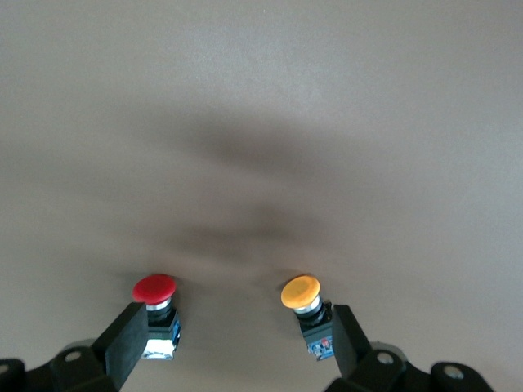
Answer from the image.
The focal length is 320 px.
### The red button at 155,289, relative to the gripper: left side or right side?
Left.

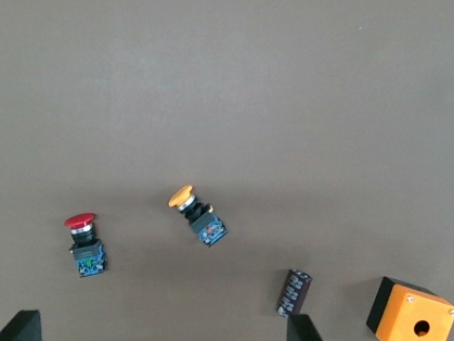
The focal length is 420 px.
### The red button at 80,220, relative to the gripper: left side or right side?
Left.

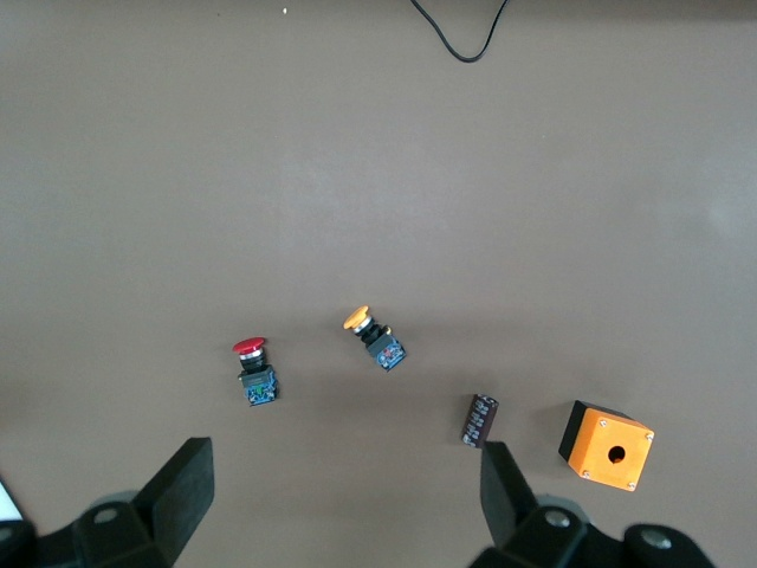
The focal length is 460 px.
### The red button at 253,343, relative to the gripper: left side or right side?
Left.

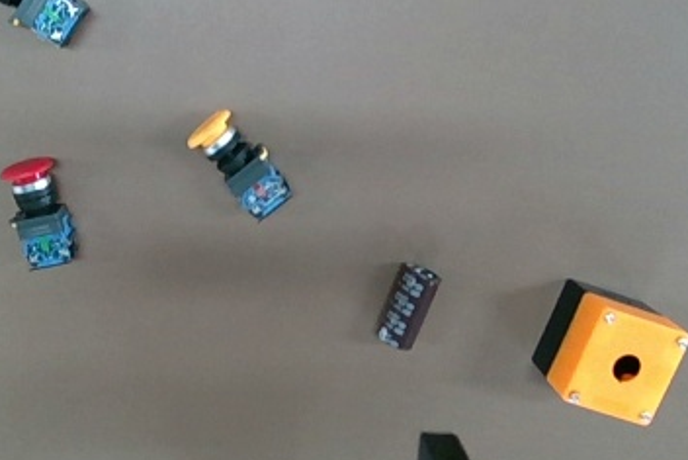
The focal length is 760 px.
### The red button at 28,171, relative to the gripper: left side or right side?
Left.

